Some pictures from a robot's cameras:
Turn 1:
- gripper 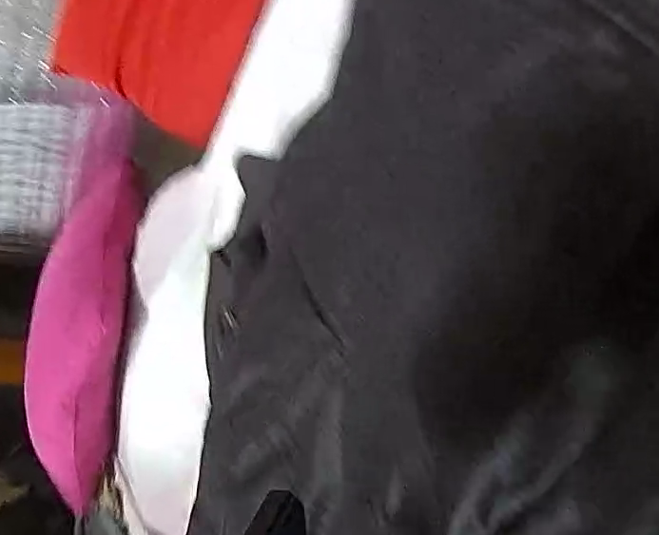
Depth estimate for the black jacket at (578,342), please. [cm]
About 11 cm from the camera.

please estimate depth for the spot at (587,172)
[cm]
About 11 cm.

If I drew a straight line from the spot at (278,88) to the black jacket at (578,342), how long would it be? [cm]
It's about 35 cm.

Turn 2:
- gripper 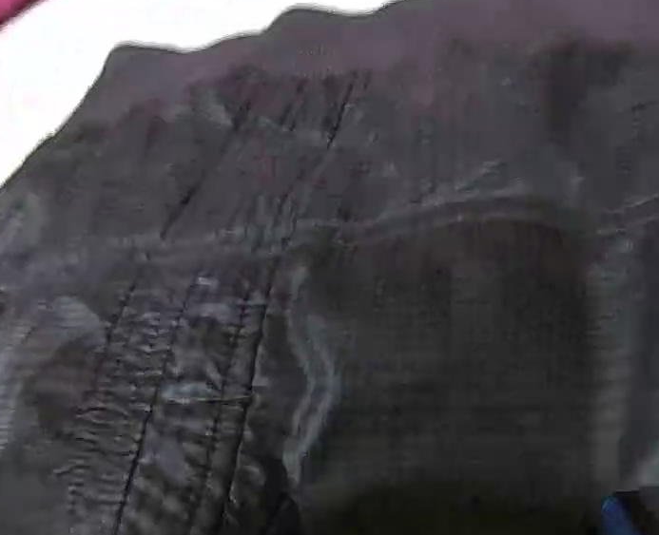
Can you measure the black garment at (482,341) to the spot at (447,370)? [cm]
Just about 1 cm.

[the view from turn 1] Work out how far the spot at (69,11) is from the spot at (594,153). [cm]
I get 84 cm.

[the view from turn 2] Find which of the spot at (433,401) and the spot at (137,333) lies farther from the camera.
The spot at (137,333), I'd say.

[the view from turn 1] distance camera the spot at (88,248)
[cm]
It's 69 cm away.

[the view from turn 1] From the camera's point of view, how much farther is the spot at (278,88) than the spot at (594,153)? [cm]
It's 30 cm deeper.

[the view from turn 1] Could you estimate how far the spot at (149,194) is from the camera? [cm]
I'd estimate 86 cm.

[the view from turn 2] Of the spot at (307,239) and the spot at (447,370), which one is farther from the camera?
The spot at (307,239) is deeper.

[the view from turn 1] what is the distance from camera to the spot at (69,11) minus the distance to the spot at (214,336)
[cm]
33 cm.

